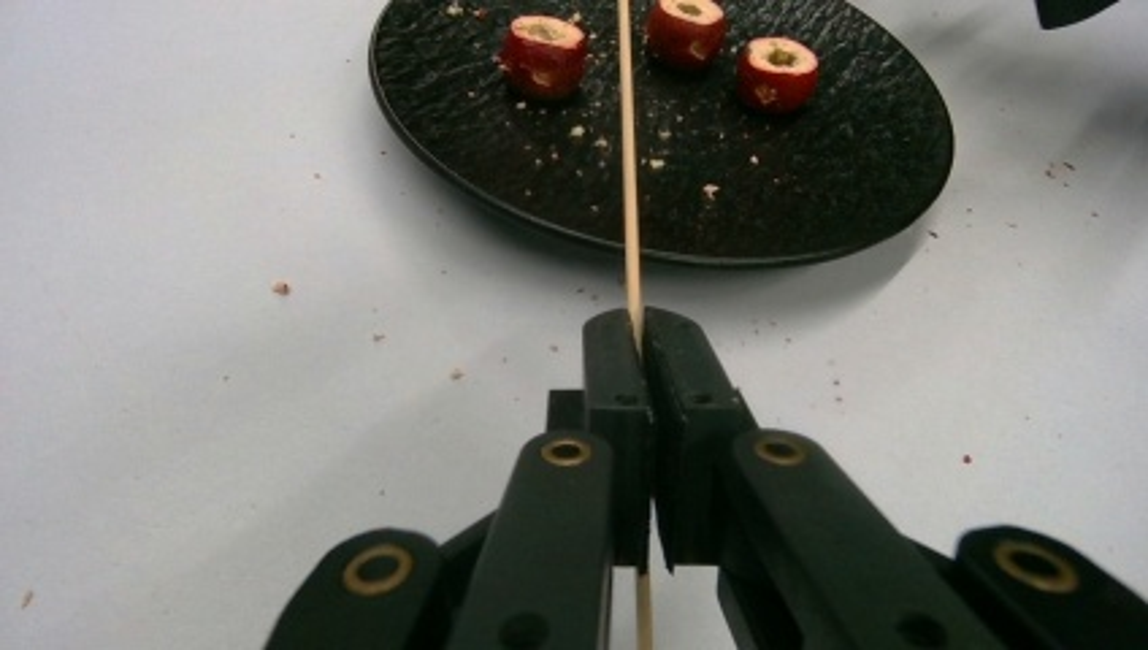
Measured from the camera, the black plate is 19.3 cm away.
